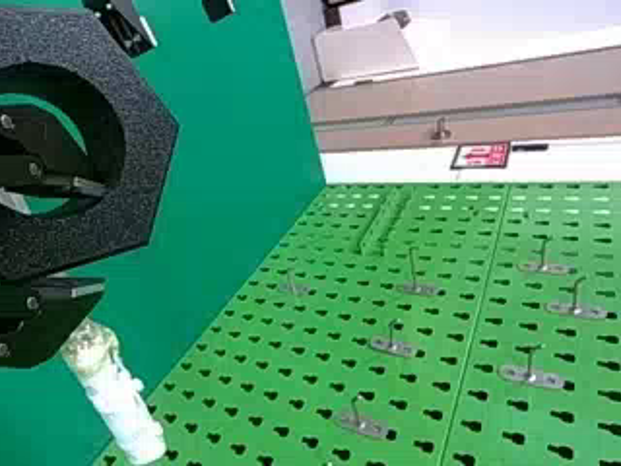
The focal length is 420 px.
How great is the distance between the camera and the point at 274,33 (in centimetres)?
102.0

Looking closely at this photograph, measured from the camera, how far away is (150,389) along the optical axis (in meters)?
0.742

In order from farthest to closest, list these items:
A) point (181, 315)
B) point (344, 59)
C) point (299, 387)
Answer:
point (344, 59) → point (181, 315) → point (299, 387)

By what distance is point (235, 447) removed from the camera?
0.635 m

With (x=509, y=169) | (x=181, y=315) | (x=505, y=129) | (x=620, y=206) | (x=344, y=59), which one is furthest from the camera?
(x=344, y=59)

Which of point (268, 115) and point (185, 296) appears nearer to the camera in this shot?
point (185, 296)

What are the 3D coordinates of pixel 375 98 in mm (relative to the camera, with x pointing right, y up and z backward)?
(305, 645, -2041)

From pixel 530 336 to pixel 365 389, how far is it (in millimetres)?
269

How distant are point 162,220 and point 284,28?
615 mm

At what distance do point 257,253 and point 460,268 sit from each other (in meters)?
0.451

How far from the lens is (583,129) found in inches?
59.60

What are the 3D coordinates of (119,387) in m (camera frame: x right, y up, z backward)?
(-0.163, -0.132, -0.342)

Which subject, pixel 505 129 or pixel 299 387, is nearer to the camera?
pixel 299 387

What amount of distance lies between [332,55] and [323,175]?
1.741 m

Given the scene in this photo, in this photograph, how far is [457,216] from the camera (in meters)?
0.999

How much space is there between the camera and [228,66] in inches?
34.86

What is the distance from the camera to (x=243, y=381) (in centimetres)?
72.5

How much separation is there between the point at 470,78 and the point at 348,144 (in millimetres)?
567

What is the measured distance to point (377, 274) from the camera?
88.7 centimetres

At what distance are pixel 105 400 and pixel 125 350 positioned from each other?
15.30 inches

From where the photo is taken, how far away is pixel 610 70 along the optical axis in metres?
1.618

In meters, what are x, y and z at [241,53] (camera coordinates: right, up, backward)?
(-0.154, 0.398, -0.921)

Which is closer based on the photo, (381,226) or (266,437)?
(266,437)
